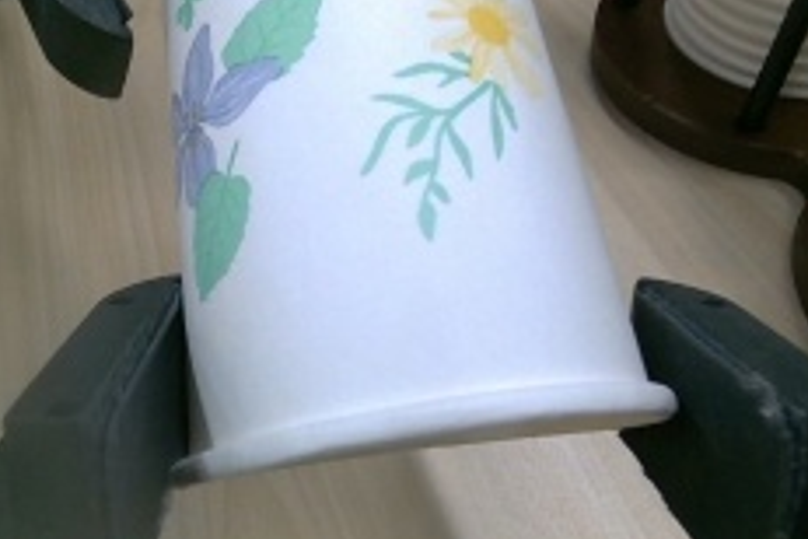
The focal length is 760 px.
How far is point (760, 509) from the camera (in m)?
0.07
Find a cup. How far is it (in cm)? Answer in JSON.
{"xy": [407, 316], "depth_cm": 6.0}
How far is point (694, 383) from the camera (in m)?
0.07
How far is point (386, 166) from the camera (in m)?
0.07
